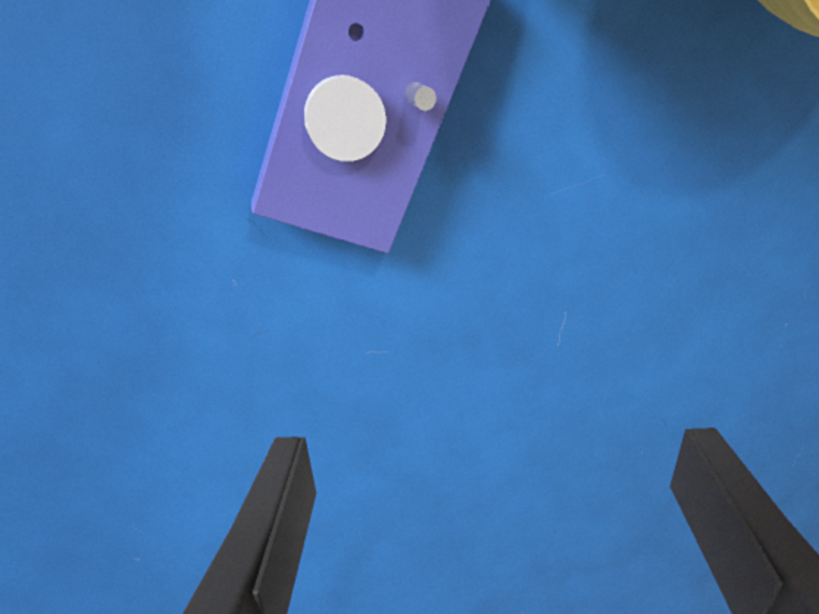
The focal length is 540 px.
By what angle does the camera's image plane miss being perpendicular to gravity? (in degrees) 32°
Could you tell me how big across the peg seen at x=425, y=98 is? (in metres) 0.01 meters
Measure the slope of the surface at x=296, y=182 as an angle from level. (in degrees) 0°
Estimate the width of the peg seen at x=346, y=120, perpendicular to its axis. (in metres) 0.03 meters
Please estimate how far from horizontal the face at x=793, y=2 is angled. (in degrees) 88°
